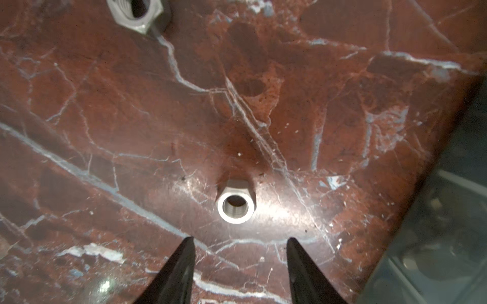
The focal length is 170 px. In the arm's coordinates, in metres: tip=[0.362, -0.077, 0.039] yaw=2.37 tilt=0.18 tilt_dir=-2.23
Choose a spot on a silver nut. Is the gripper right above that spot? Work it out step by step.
Silver nut: at (236, 208)
Going straight down, the gripper lands at: (241, 225)
Offset right in the picture ≈ -0.003 m
Offset up in the picture ≈ 0.006 m
Picture right, in the arm's axes = (cos(yaw), sin(yaw)) = (cos(2.37), sin(2.37)) = (-0.717, 0.697)
Picture up, in the arm's axes = (-sin(yaw), cos(yaw)) = (-0.697, -0.717)
Move = offset right × picture right + offset up × picture up = -0.003 × (-0.717, 0.697) + 0.006 × (-0.697, -0.717) = (-0.002, -0.006) m
New position = tip + move = (0.362, -0.077) + (-0.002, -0.006) = (0.360, -0.083) m
Distance to move = √((-0.002)² + (-0.006)²) = 0.006 m
Lined up (within 0.02 m)? 0.006 < 0.02, so yes
